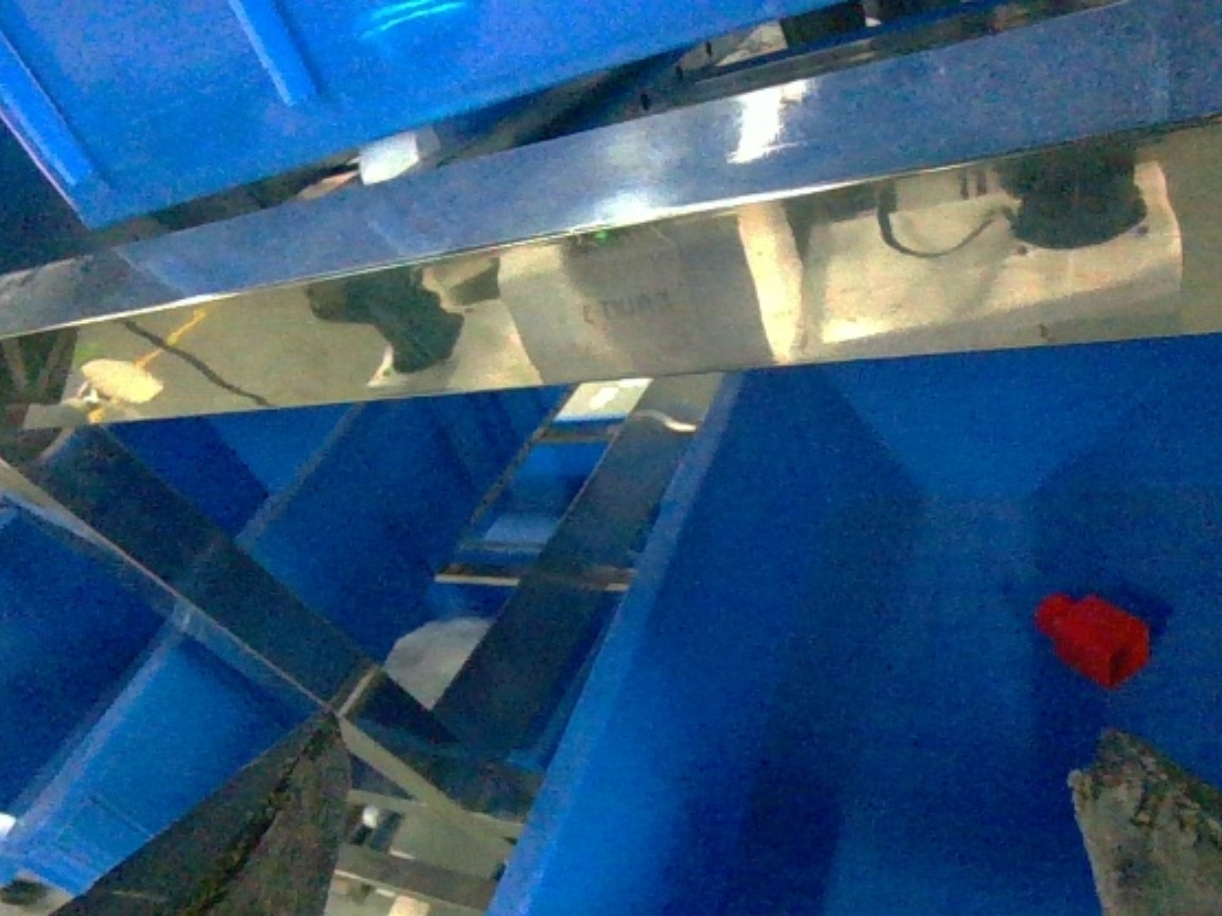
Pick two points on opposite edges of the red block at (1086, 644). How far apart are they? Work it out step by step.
Real size ~ 4.2 cm
Edges: (1074, 667), (1110, 604)
Size in the image = sqrt((1110 - 1074)**2 + (667 - 604)**2) = 73 px
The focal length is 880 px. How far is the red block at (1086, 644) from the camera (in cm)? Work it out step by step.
Depth = focal length * real size / size in the image = 880 * 4.2 / 73 = 50.6 cm
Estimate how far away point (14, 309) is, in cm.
29.4
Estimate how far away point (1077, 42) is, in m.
0.144
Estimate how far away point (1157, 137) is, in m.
0.124
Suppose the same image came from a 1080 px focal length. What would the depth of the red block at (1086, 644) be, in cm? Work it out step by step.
Depth = focal length * real size / size in the image = 1080 * 4.2 / 73 = 62.1 cm
